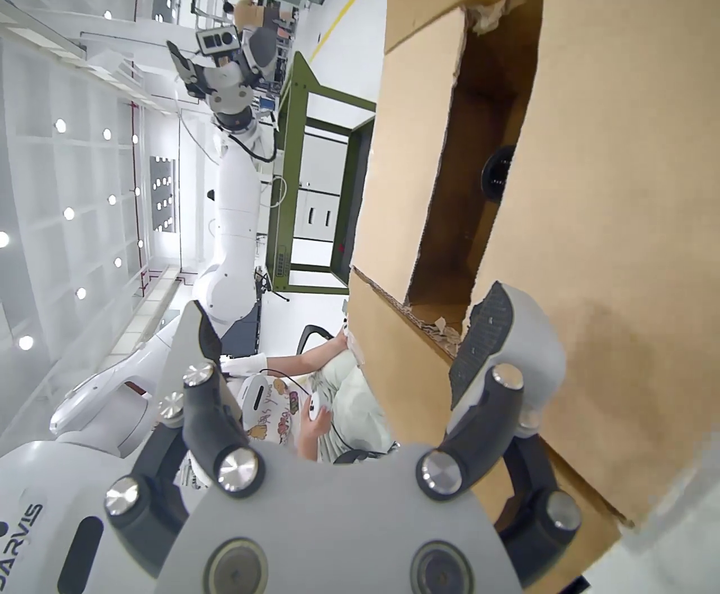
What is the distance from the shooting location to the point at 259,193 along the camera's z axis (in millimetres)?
539

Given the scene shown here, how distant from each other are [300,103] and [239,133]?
37.2cm

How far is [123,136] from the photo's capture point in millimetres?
5513

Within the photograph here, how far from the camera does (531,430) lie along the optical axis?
0.073 metres

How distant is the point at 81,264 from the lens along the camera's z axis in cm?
471.8

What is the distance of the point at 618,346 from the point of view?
0.315 feet

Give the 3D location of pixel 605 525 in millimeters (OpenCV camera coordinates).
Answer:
(104, 97, 93)

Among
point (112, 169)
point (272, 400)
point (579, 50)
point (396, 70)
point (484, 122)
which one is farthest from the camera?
point (112, 169)

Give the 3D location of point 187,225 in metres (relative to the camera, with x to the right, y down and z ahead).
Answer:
(-3.687, -1.381, 6.017)

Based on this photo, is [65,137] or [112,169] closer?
[65,137]

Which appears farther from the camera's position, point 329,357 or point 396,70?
point 329,357

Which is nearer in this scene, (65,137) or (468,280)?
(468,280)

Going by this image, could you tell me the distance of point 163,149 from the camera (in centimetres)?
576.0

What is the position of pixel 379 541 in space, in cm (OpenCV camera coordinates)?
(0.6, 4.7, 4.7)

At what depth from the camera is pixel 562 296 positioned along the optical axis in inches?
4.63

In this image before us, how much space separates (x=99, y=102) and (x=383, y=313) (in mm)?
7398

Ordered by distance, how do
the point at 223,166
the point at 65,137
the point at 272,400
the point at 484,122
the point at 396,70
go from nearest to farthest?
the point at 396,70 < the point at 484,122 < the point at 223,166 < the point at 272,400 < the point at 65,137

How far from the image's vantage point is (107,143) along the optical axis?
507.3cm

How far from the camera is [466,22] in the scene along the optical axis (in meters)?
0.163

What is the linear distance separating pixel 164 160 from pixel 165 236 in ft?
5.568

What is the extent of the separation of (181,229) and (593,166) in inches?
284.78

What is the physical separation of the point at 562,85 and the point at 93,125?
7268 millimetres

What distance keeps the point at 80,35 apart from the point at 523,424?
21.648 ft
